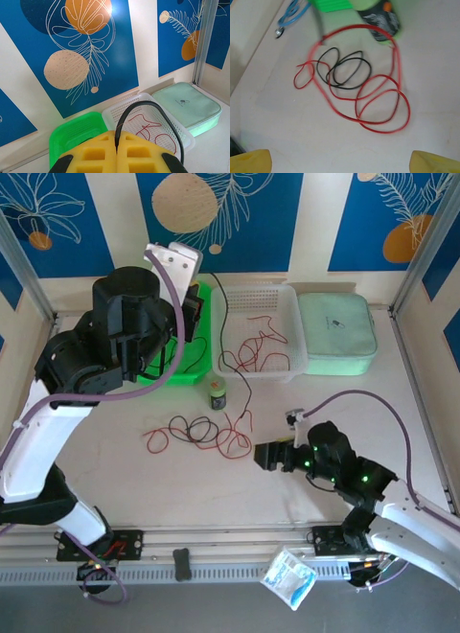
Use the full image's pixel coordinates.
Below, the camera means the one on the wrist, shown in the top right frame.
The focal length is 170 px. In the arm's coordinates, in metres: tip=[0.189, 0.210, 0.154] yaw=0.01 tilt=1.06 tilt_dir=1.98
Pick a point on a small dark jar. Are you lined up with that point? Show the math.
Small dark jar: pixel (380, 23)
Going straight down, the gripper lands at: (409, 171)
Gap right in the image ≈ 0.004 m
Gap up in the image ≈ 0.200 m
Image right, in the arm's axes = (cos(yaw), sin(yaw)) = (cos(0.01), sin(0.01)) = (1.000, 0.010)
Image up, in the arm's axes = (-sin(yaw), cos(yaw)) = (-0.010, 1.000)
Move = gap right × image right + gap up × image up = 0.004 × (1.000, 0.010) + 0.200 × (-0.010, 1.000) = (0.002, 0.200) m
Goal = tip + move = (0.189, 0.210) + (0.002, 0.200) = (0.191, 0.410) m
Length of the move = √(0.002² + 0.200²) = 0.200 m
Lined up (within 0.02 m)? 0.200 ≥ 0.02, so no
